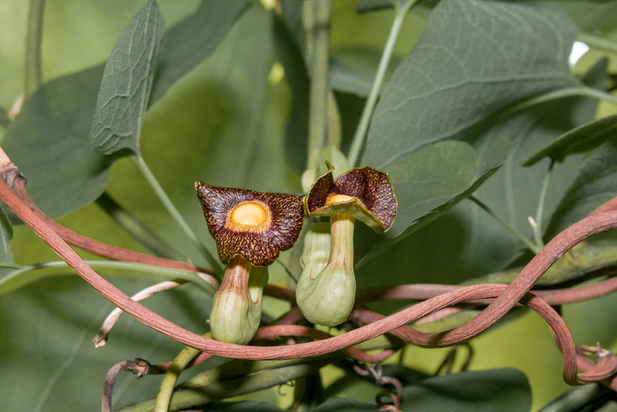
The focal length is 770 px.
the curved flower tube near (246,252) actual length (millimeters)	32
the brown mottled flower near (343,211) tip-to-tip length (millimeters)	34
